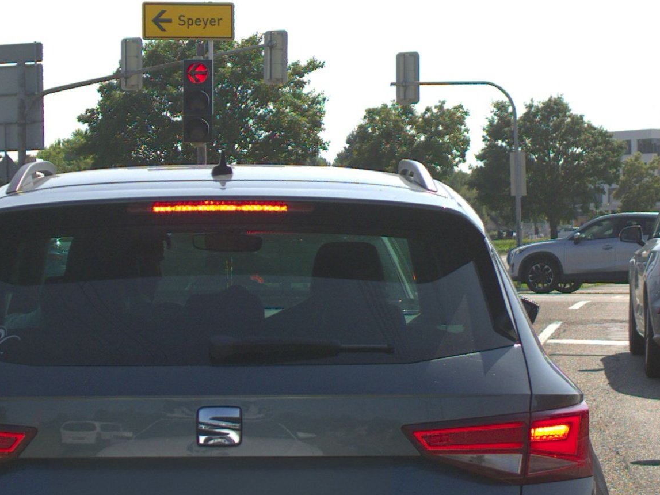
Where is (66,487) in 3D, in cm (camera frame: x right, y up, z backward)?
(-54, -49, -400)

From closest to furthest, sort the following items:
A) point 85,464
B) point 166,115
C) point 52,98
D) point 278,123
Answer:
point 85,464, point 52,98, point 166,115, point 278,123

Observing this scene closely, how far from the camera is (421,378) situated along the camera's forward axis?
4.01m

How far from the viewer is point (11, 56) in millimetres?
52468

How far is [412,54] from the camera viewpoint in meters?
51.4

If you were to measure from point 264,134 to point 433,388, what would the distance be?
217 feet

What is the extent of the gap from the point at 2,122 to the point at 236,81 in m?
16.2

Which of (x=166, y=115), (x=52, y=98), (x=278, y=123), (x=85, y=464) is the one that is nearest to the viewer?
(x=85, y=464)

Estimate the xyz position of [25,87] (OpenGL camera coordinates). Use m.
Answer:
(-8.16, 4.26, -52.45)

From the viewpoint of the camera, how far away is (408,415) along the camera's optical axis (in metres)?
3.95

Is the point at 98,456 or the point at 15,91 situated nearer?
the point at 98,456

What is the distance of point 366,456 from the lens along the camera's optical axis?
3966mm

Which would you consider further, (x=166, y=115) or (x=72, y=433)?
(x=166, y=115)

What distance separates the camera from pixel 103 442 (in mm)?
3970

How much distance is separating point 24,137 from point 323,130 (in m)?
17.5

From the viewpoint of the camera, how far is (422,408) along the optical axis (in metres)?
4.01

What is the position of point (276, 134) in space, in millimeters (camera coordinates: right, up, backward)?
(-1866, 3888, -68663)

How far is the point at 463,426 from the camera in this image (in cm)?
401

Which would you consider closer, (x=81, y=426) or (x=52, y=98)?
(x=81, y=426)

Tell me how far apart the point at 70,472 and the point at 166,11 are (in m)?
22.7

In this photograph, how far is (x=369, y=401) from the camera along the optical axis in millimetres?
3993

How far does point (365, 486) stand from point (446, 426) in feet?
0.67

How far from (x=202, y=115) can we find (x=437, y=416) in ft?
207
